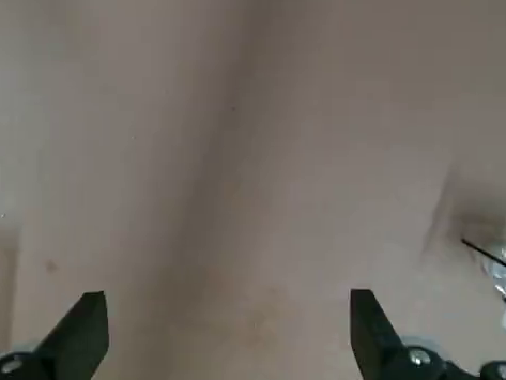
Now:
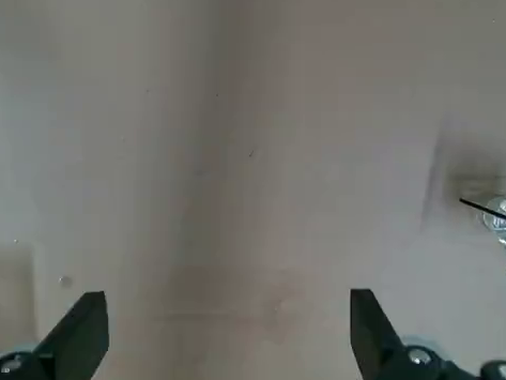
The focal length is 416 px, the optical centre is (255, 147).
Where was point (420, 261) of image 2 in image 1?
[413, 298]
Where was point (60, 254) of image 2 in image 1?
[48, 237]
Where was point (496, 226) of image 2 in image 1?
[496, 273]
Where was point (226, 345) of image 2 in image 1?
[203, 354]
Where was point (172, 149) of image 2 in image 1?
[179, 147]
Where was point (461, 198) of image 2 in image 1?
[463, 239]
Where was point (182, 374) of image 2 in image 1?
[154, 378]
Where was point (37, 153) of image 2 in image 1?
[41, 132]
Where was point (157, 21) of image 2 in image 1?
[183, 17]
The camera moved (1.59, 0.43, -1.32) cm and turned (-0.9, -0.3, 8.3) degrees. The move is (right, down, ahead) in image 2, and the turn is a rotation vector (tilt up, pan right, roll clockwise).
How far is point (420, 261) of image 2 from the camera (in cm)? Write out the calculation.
Match in image 1: (413, 298)
Lens distortion: small
Corrected for the turn = (413, 298) rotated by (0.9, 0.3, -8.3) degrees = (434, 267)
Disparity in x = 434 − 420 = 14 px
Pixels from centre = 434 − 255 = 179 px
Depth = (focal length × move right − pixels from centre × move ahead) ÷ disparity = (416 × 1.59 − 179 × (-1.32)) ÷ 14 = (661.44 − (-236.28)) ÷ 14 = 897.72 ÷ 14 = 64.1 cm
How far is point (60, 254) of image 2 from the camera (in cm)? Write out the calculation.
Match in image 1: (48, 237)
Lens distortion: small
Corrected for the turn = (48, 237) rotated by (0.9, 0.3, -8.3) degrees = (66, 259)
Disparity in x = 66 − 60 = 6 px, too small to triangulate
Estimated depth ≈ 63.4 cm
